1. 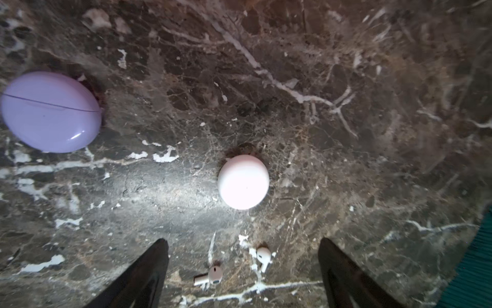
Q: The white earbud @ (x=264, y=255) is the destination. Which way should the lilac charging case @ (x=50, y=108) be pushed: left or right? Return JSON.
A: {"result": "right"}
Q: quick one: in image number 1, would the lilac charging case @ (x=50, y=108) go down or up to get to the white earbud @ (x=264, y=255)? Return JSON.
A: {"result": "down"}
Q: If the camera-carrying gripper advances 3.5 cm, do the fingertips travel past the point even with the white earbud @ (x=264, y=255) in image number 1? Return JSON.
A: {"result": false}
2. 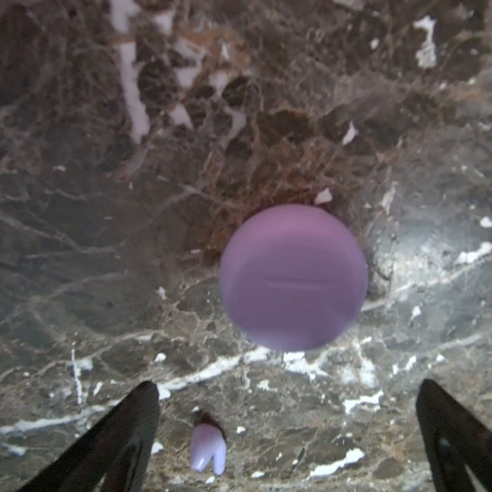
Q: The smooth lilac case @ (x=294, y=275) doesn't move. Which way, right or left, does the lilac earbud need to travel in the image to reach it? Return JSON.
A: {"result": "right"}
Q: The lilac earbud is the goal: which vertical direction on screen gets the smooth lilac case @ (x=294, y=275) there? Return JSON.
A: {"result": "down"}
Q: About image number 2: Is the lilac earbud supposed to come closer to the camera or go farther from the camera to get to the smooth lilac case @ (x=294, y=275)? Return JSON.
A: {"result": "closer"}
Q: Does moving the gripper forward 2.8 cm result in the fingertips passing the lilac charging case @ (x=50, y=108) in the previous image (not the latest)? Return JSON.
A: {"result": false}
